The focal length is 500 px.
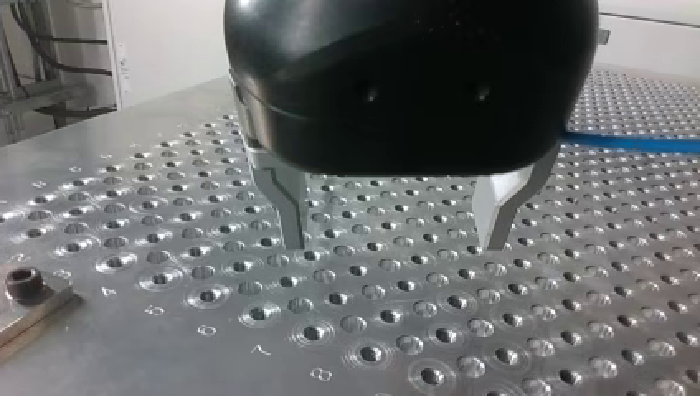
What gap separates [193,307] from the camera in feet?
0.55

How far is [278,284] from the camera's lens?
0.604 ft

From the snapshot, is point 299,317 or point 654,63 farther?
point 654,63

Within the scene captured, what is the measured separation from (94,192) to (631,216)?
0.27 m

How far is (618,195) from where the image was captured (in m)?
0.29

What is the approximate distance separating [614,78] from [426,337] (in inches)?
21.14

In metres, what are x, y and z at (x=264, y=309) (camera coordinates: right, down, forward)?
(-0.031, 0.033, 0.172)

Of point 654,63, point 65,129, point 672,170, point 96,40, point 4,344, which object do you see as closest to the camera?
point 4,344

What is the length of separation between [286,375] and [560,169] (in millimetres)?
238

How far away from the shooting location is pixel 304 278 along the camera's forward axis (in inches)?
7.47

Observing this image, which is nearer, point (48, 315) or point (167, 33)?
point (48, 315)

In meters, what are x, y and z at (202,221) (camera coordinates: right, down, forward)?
(-0.066, 0.004, 0.217)

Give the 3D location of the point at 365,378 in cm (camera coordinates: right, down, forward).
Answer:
(0.3, 4.9, 14.9)

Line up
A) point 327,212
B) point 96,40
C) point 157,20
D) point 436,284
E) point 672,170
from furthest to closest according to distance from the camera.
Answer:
point 96,40
point 157,20
point 672,170
point 327,212
point 436,284

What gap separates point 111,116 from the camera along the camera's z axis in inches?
12.42

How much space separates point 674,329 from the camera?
7.29 inches

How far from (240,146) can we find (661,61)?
1040mm

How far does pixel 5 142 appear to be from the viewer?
1756 millimetres

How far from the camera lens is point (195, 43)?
55.63 inches

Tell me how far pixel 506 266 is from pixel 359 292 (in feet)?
0.22

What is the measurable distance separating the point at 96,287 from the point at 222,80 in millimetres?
277

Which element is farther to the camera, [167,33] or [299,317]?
[167,33]

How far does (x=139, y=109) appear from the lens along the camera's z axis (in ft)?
1.08
